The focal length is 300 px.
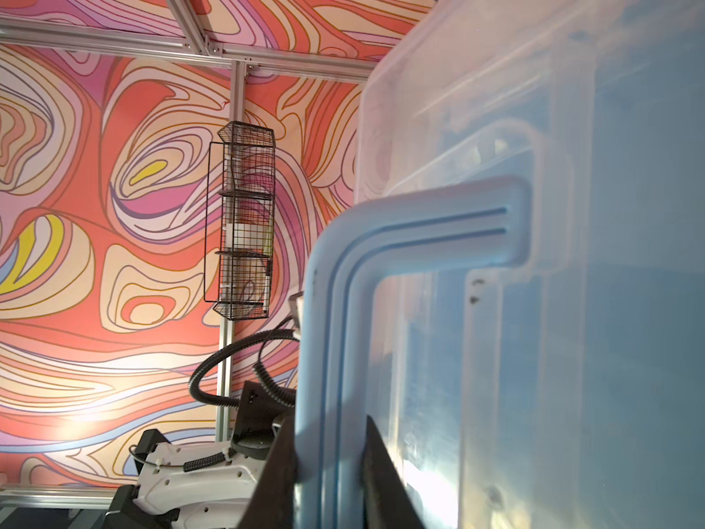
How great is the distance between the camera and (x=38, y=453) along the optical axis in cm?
65.8

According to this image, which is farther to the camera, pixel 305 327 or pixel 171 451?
pixel 171 451

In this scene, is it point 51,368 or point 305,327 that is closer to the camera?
point 305,327

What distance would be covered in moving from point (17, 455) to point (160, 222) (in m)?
0.645

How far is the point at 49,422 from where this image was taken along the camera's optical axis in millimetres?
659

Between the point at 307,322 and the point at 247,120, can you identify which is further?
the point at 247,120

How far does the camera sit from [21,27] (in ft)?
1.915

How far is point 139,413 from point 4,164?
644 mm

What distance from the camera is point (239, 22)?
0.602m

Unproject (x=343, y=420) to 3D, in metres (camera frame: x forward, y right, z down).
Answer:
(0.072, -0.002, 0.035)

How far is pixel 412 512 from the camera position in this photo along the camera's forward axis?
0.058 meters

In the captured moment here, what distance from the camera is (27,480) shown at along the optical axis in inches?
25.87

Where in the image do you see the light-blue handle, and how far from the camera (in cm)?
[329, 321], 7.1 cm

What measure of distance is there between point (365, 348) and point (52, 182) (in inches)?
36.91

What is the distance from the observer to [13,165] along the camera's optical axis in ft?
2.043

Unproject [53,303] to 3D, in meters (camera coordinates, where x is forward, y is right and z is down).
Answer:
(0.649, -0.725, 0.090)

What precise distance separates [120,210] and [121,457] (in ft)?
1.891

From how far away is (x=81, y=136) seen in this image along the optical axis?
64.4 centimetres
